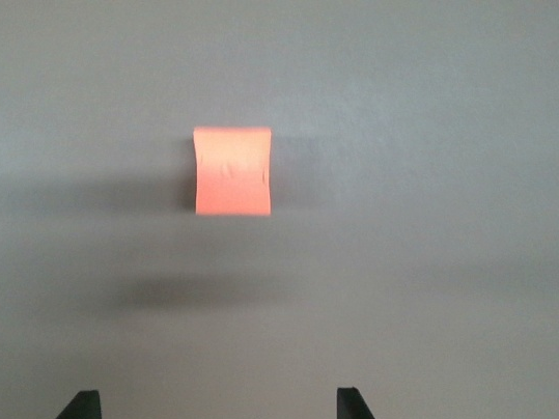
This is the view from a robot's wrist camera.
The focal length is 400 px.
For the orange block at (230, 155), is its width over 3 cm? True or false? True
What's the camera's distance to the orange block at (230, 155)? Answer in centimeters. 32.6
